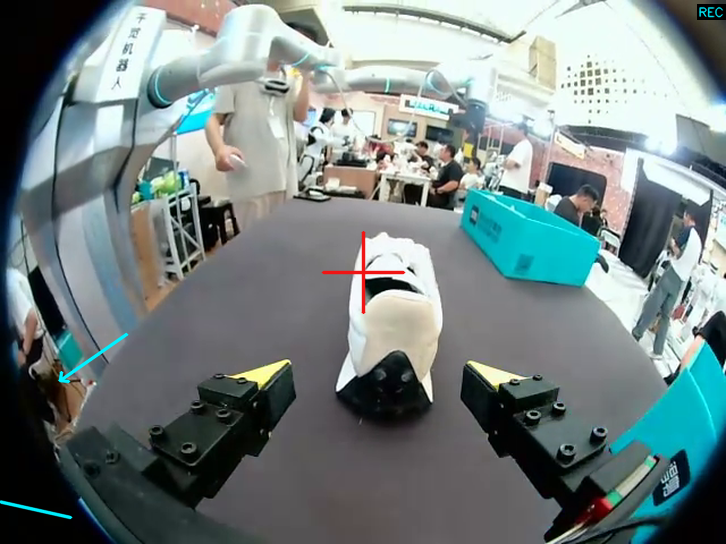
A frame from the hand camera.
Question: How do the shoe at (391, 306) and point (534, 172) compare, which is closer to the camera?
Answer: the shoe at (391, 306)

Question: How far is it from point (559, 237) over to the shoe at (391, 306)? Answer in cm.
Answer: 48.9 centimetres

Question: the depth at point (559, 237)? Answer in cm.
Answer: 42.1 centimetres

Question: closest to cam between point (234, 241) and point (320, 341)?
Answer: point (320, 341)

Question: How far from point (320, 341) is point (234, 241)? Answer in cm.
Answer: 39.0 centimetres

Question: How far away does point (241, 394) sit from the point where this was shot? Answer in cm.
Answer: 6.4 centimetres

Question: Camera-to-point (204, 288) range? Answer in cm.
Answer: 32.5 centimetres

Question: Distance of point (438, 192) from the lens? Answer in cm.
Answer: 283.3 centimetres

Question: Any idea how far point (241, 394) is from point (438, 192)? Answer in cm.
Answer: 309.9 centimetres

